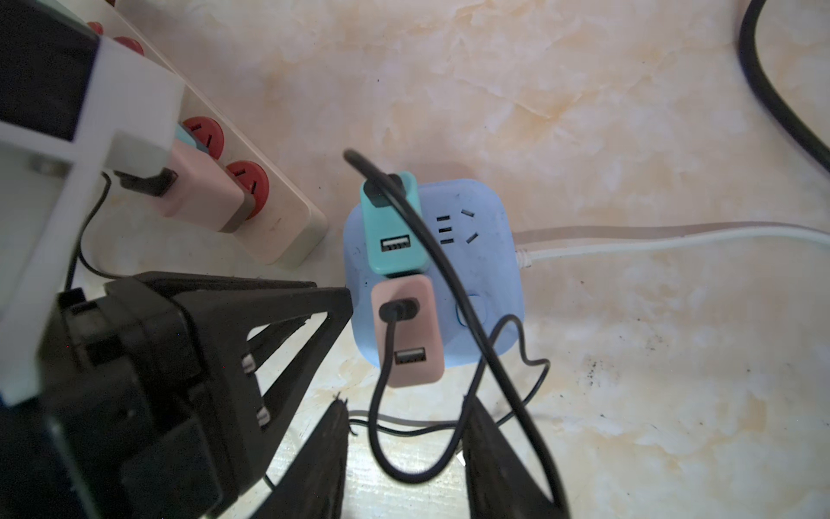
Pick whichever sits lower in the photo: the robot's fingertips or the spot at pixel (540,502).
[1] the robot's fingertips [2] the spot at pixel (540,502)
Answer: [2] the spot at pixel (540,502)
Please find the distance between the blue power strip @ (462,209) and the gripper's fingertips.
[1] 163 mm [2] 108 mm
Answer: [2] 108 mm
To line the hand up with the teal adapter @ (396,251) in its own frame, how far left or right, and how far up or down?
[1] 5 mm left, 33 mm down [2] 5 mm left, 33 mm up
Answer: [2] 5 mm left, 33 mm up
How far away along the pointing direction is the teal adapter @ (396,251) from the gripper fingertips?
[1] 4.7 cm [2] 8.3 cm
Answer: [1] 4.7 cm
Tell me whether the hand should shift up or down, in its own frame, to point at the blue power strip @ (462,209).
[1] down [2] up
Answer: [2] up
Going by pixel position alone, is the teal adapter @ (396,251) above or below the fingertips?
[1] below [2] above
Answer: [2] above
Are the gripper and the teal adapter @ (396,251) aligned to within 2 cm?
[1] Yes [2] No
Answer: [2] No
